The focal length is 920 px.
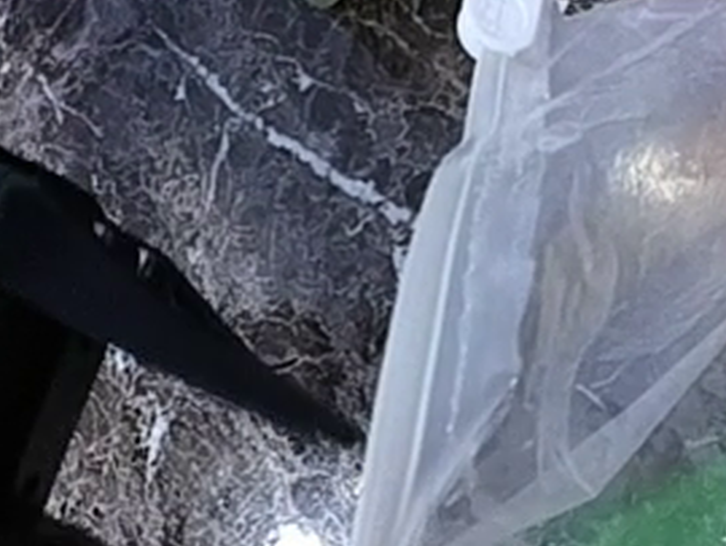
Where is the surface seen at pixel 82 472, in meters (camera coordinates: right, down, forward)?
(-0.117, 0.085, 0.370)

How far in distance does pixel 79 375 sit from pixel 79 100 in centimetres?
26.5

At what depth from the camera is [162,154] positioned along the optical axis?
396 mm

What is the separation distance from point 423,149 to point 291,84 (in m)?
0.073

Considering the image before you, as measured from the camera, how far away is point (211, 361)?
0.171 meters

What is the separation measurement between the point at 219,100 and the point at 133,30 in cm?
8.7

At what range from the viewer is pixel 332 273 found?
326 mm

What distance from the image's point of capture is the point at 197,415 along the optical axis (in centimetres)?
34.3

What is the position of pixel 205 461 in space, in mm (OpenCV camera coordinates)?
(-58, 70, 335)

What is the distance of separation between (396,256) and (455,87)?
6.3cm

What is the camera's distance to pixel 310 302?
32.8 centimetres

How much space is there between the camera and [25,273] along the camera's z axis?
0.171 metres

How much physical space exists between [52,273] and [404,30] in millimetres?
204

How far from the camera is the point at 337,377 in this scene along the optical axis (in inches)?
12.32

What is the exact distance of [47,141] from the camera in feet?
1.478

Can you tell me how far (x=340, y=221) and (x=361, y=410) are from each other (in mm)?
70

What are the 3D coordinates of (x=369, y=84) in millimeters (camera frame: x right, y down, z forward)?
(3, -70, 340)

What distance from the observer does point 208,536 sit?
1.065 ft
